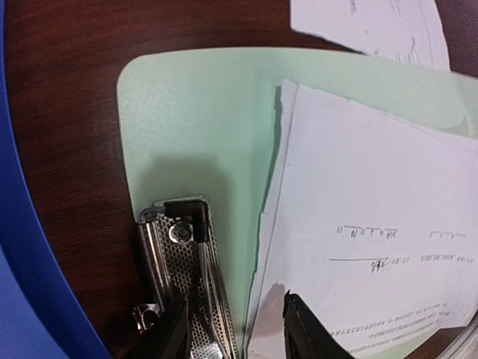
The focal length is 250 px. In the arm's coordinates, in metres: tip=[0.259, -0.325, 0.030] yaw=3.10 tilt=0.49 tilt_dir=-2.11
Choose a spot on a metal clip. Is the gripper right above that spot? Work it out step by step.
Metal clip: at (187, 273)
Going straight down, the gripper lands at: (231, 294)
Error right in the picture ≈ -0.020 m
Error up in the picture ≈ 0.015 m
Picture right, in the arm's axes = (cos(yaw), sin(yaw)) = (cos(3.10), sin(3.10)) = (-0.999, 0.042)
Picture up, in the arm's axes = (-sin(yaw), cos(yaw)) = (-0.042, -0.999)
Move = error right × picture right + error up × picture up = -0.020 × (-0.999, 0.042) + 0.015 × (-0.042, -0.999) = (0.019, -0.016) m
New position = tip + move = (0.259, -0.325) + (0.019, -0.016) = (0.278, -0.341) m
Length of the move = √(0.019² + (-0.016)²) = 0.025 m
Lined up (within 0.02 m)? 0.025 ≥ 0.02, so no
